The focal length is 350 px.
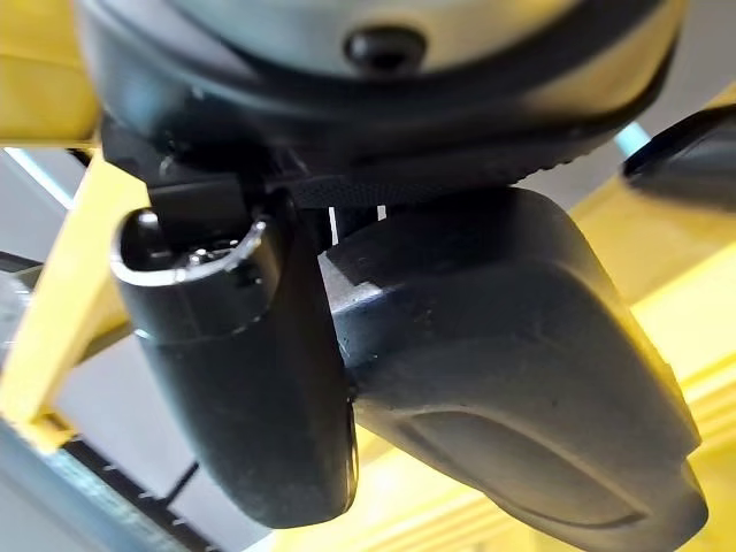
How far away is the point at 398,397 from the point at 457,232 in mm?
41

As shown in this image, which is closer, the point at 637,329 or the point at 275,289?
the point at 275,289

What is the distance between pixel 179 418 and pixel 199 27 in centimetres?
6.5

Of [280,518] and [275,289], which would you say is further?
[280,518]

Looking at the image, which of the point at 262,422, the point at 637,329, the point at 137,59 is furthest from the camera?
the point at 637,329

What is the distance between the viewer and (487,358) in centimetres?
7.9

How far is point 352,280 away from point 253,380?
1.27 inches

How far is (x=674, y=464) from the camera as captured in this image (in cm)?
9.9

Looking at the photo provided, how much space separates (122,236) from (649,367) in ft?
0.38

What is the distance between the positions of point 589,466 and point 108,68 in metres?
0.13

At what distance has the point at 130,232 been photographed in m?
0.06

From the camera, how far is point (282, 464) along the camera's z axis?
0.07 metres

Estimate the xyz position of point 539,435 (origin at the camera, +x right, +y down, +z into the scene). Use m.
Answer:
(0.044, 0.038, 0.089)

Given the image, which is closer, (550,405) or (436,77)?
(436,77)

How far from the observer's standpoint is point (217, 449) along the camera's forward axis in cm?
6.6

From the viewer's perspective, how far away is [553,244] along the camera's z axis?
73 mm

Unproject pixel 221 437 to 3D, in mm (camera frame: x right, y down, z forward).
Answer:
(-28, 28, 65)

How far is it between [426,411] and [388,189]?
54 mm

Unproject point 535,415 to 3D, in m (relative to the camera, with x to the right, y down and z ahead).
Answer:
(0.041, 0.032, 0.086)

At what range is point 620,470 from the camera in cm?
9.6

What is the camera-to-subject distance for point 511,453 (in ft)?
0.31

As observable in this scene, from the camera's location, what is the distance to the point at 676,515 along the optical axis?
4.45 inches

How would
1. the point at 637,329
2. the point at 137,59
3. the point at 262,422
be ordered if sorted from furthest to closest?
the point at 637,329
the point at 262,422
the point at 137,59
